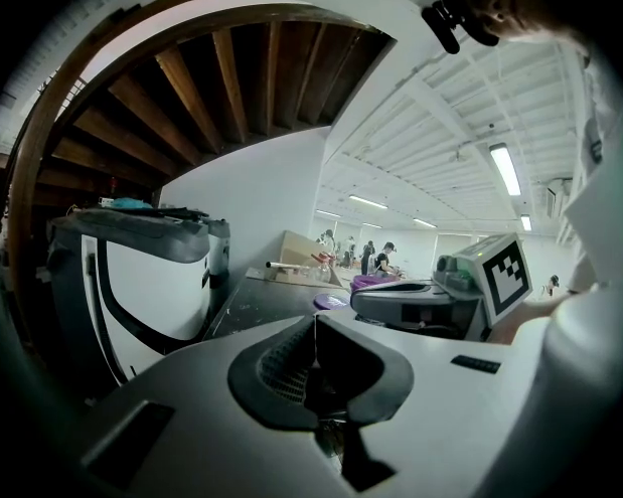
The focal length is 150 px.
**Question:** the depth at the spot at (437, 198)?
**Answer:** 290.1 cm from the camera.

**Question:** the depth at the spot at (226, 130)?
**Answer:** 104.5 cm from the camera.

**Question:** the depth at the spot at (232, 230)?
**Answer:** 147.6 cm from the camera.

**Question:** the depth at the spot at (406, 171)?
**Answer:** 230.5 cm from the camera.

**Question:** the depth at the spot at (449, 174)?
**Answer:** 188.1 cm from the camera.

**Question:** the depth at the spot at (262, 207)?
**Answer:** 152.7 cm from the camera.

